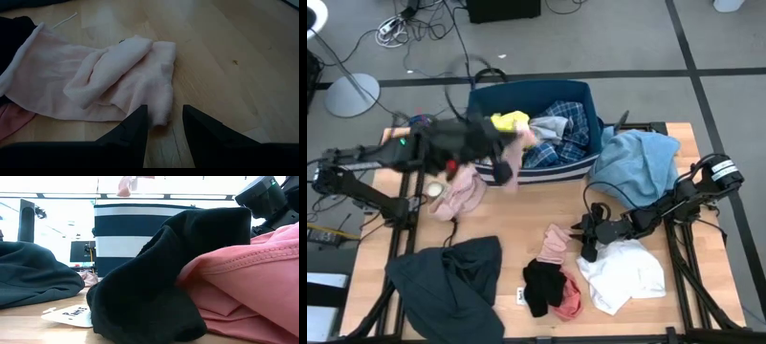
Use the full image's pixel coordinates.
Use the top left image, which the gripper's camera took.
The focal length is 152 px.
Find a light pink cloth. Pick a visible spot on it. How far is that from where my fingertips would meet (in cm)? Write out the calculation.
Where the fingertips would meet: pixel (165, 110), depth ≈ 10.9 cm
Light pink cloth: pixel (112, 74), depth ≈ 11.4 cm
Ahead = object depth - fingertip depth = 11.4 - 10.9 = 0.5 cm
Right of the fingertips ≈ -4.0 cm
Down from the fingertips ≈ -2.6 cm
Total distance = √(ahead² + right² + down²) = √(0.5² + (-4.0)² + (-2.6)²) = 4.8 cm
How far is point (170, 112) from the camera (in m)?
0.12
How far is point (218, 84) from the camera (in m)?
0.13
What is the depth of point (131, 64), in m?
0.12
